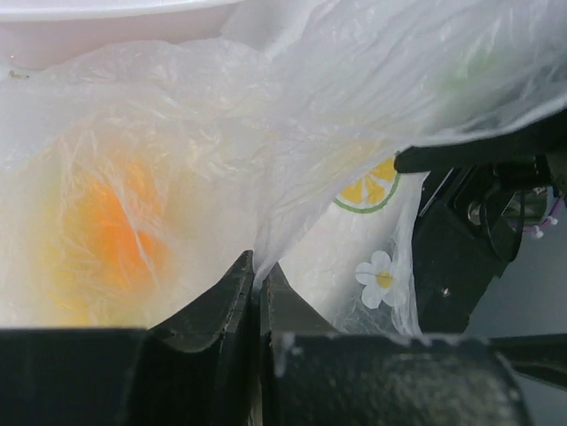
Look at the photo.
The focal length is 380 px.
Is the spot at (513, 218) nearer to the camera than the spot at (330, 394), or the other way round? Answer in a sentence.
Checking the spot at (330, 394) against the spot at (513, 218), the one with less depth is the spot at (330, 394).
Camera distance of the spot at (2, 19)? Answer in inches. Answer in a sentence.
Looking through the camera, the spot at (2, 19) is about 7.2 inches away.
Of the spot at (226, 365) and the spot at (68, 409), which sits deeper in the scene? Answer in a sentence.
Between the spot at (68, 409) and the spot at (226, 365), the one that lies farther from the camera is the spot at (226, 365).
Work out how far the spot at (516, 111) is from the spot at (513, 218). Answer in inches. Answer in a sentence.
The distance of the spot at (516, 111) from the spot at (513, 218) is about 16.0 inches.
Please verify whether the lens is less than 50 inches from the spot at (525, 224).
Yes
